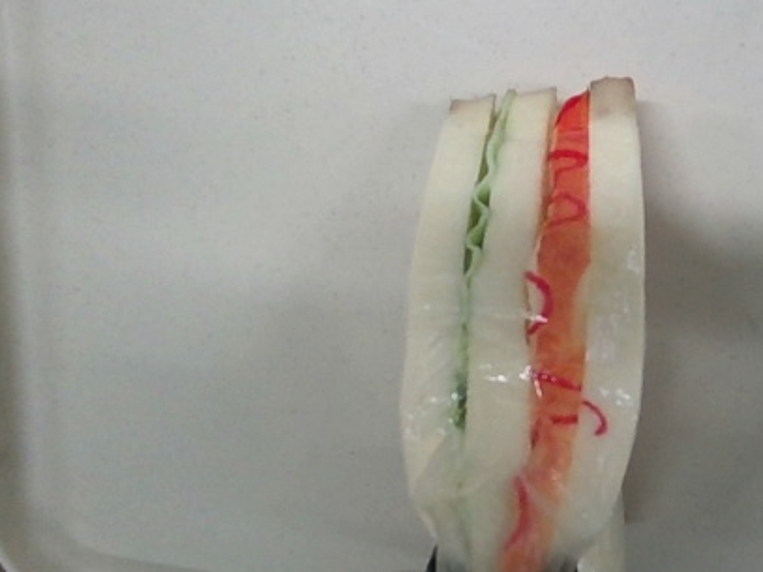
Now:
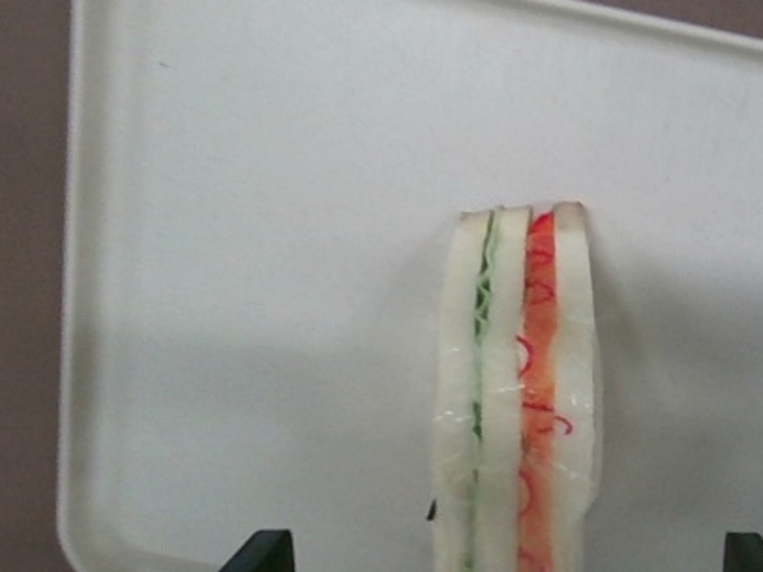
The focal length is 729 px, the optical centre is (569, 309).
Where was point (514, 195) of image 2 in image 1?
[532, 78]
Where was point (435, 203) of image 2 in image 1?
[427, 93]
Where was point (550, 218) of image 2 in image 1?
[583, 102]
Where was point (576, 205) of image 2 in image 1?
[624, 82]
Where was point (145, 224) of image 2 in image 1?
[55, 138]
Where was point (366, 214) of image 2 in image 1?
[337, 113]
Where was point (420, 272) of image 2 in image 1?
[412, 189]
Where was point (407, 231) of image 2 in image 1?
[392, 134]
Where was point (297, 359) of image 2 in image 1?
[261, 309]
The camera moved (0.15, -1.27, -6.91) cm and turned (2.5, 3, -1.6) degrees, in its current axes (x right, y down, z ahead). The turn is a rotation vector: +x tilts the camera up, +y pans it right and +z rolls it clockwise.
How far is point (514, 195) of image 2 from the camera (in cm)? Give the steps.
In image 1: (532, 78)
Lens distortion: small
Without the rotation = (532, 78) rotated by (-2.5, -3, 1.6) degrees = (500, 110)
Disparity in y = 110 - 195 = -85 px
Pixels from centre = 110 - 309 = -199 px
Depth = (focal length × move down - pixels from centre × move ahead) / disparity = (729 × (-1.27) - (-199) × (-6.91)) / (-85) = (-925.83 - 1375.09) / (-85) = -2300.92 / (-85) = 27.1 cm
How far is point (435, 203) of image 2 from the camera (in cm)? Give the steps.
In image 1: (427, 93)
Lens distortion: small
Without the rotation = (427, 93) rotated by (-2.5, -3, 1.6) degrees = (395, 121)
Disparity in y = 121 - 203 = -82 px
Pixels from centre = 121 - 309 = -188 px
Depth = (focal length × move down - pixels from centre × move ahead) / disparity = (729 × (-1.27) - (-188) × (-6.91)) / (-82) = (-925.83 - 1299.08) / (-82) = -2224.91 / (-82) = 27.1 cm
